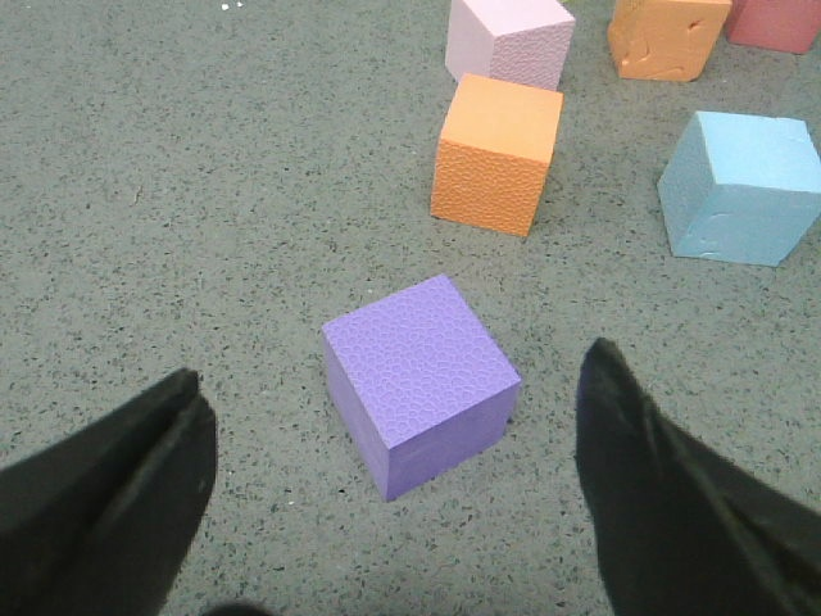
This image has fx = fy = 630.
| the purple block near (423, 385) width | 3 inches |
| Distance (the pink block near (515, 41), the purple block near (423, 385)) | 10 inches |
